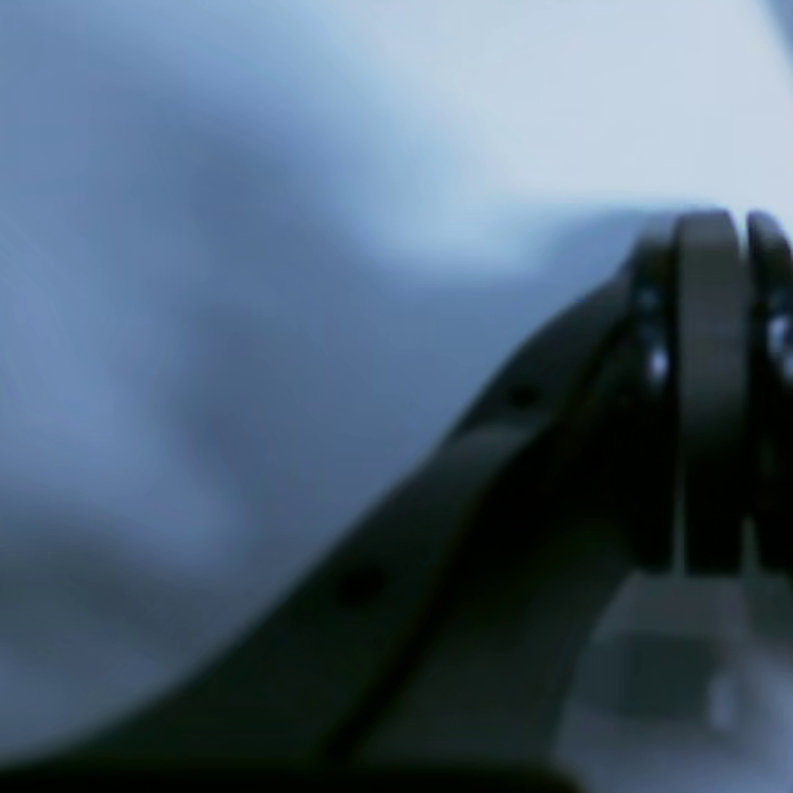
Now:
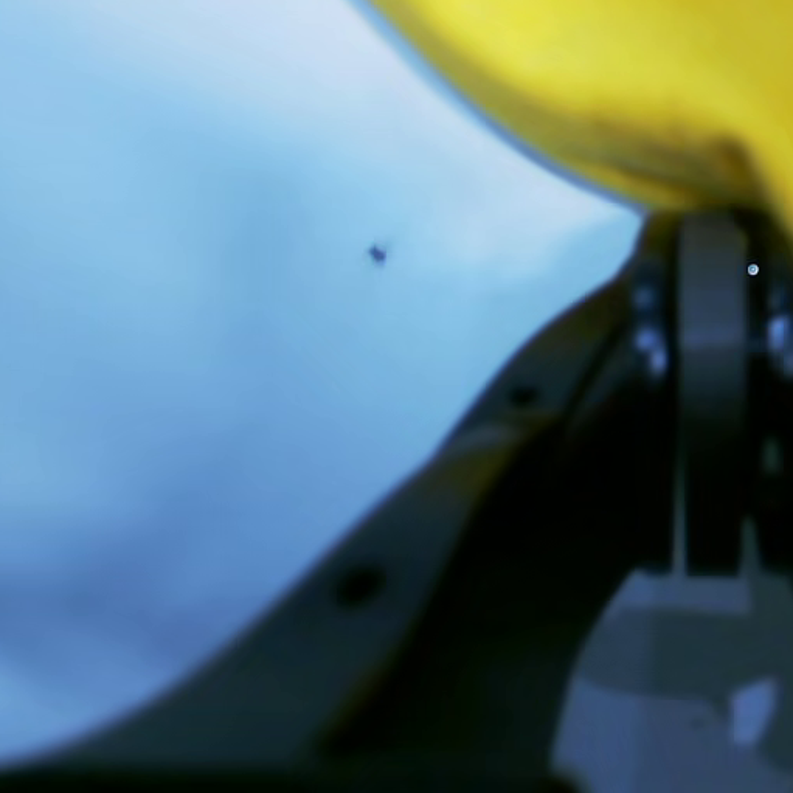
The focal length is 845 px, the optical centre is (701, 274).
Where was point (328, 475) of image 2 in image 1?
[469, 206]
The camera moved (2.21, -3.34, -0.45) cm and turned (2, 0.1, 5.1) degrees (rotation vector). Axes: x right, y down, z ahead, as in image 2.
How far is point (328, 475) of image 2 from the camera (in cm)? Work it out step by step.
Same point in image 1: (469, 206)
Lens distortion: small
With the camera's turn undone = (469, 206) rotated by (-2, -0.1, -5.1) degrees = (464, 256)
Shift in y = 256 - 475 = -219 px
Pixels from centre = 256 - 274 = -18 px
Depth = (focal length * move down - pixels from centre * move ahead) / shift = (845 * (-3.34) - (-18) * (-0.45)) / (-219) = (-2822.3 - 8.1) / (-219) = -2830.4 / (-219) = 12.9 cm
